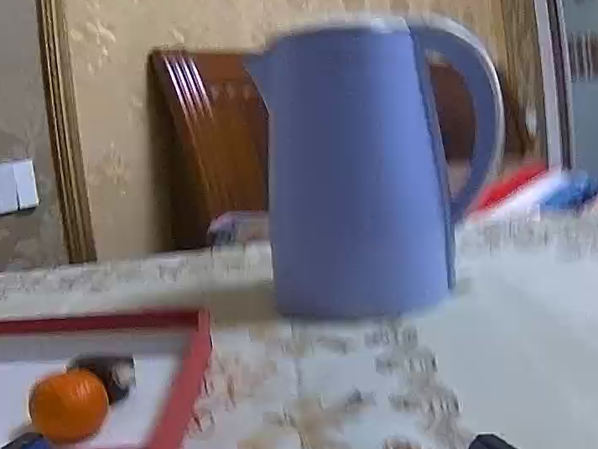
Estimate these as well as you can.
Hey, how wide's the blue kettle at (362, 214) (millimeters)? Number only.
189
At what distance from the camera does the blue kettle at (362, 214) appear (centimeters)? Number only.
45.9
